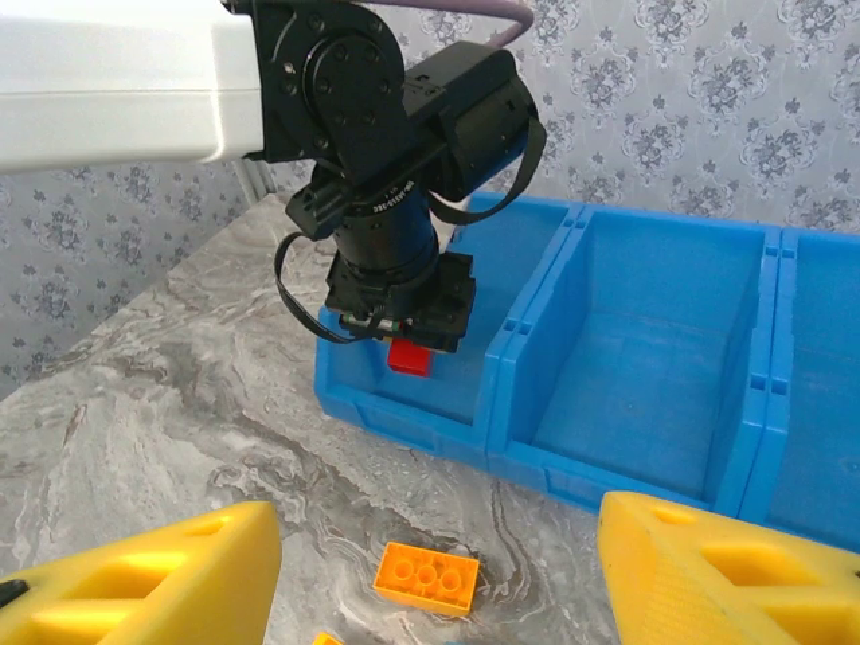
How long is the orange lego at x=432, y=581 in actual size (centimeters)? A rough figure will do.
About 6 centimetres.

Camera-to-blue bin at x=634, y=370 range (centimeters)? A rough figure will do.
About 46 centimetres.

